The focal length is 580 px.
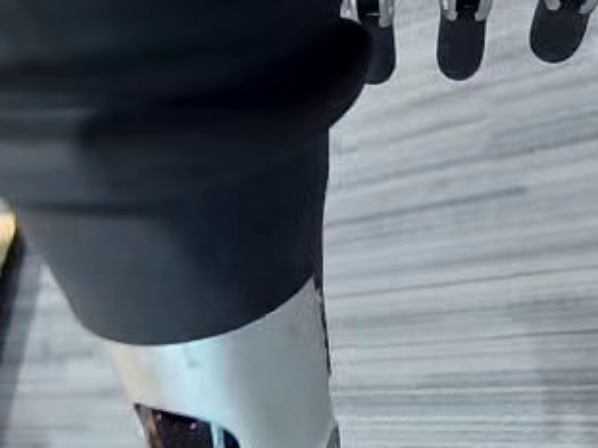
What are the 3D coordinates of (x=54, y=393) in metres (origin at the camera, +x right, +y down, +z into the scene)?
(-0.357, 0.249, 0.934)

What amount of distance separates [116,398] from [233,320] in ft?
2.819

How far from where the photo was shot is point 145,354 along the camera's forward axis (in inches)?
2.71

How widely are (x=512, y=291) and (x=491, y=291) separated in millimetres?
22

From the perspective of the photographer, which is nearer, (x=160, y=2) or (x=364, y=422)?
(x=160, y=2)

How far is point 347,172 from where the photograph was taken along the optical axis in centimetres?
74.3

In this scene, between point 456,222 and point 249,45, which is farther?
point 456,222

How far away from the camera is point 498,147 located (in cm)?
62.8

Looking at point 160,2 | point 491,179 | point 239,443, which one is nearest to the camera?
point 160,2

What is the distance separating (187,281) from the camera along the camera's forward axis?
64 mm

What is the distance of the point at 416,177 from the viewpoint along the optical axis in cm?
67.9

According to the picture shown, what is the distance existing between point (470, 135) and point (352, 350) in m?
0.282

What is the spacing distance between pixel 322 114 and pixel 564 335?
1.793ft

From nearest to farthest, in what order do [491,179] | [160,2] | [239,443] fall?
[160,2] < [239,443] < [491,179]

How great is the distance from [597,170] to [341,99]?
577mm

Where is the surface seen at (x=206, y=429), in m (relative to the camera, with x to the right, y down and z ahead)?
(-0.010, 0.024, 0.072)

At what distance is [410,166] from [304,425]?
2.071ft

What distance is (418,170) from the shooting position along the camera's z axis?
0.681 m

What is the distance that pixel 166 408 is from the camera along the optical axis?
71 millimetres

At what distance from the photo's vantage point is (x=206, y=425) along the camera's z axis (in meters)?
0.072

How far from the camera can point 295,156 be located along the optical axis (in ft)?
0.207

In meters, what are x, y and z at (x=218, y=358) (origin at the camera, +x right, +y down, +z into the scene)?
(-0.009, 0.015, 0.068)

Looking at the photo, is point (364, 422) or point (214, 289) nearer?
point (214, 289)
